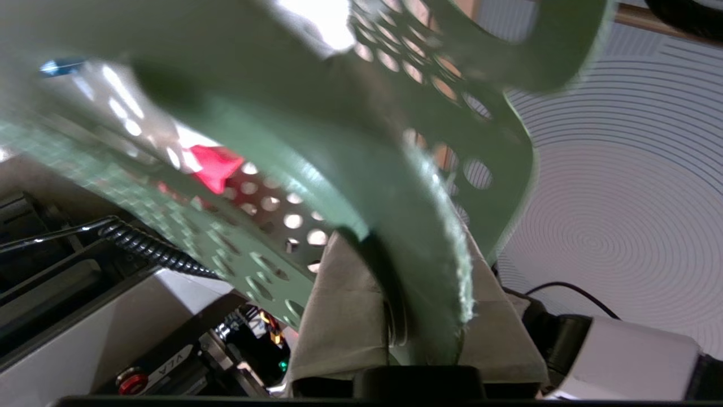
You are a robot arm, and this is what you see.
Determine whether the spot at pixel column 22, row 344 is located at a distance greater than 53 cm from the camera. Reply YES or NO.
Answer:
NO
